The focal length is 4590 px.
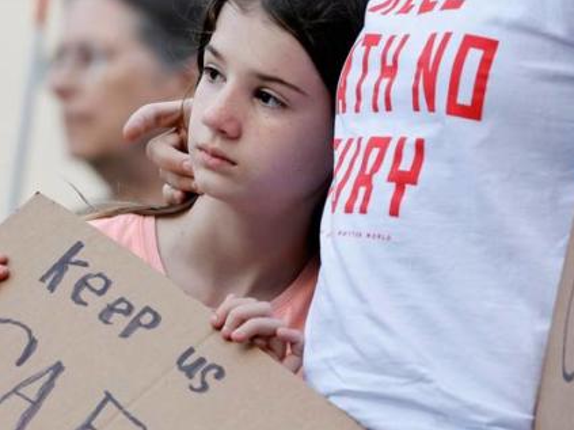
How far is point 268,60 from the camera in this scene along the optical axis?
5.31 meters

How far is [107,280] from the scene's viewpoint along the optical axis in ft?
17.6

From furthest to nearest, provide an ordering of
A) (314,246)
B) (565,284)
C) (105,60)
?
(105,60) > (314,246) > (565,284)

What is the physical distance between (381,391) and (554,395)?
28cm

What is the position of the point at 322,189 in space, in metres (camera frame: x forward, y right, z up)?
(5.45, 0.04, 0.03)

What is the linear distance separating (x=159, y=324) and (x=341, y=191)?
0.31 meters

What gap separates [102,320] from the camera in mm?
5277

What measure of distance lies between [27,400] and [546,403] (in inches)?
28.4

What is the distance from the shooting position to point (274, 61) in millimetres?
5302

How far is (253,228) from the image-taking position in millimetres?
5497

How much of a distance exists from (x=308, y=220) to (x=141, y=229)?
0.32 metres

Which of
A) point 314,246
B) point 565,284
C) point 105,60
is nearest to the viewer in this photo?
point 565,284

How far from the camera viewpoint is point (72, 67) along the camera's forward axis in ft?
28.4

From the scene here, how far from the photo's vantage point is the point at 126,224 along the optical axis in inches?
228

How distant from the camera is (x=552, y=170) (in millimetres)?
4801

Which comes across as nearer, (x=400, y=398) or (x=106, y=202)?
(x=400, y=398)

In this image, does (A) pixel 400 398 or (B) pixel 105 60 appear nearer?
(A) pixel 400 398

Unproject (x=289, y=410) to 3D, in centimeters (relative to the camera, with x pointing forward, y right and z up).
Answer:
(499, 0, -21)

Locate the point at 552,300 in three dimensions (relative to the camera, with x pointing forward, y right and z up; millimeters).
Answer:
(4795, 277, -89)

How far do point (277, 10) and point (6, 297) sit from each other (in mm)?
461

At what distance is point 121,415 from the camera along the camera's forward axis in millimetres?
5088

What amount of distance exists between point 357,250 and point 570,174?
29 cm

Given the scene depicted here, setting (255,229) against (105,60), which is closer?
(255,229)
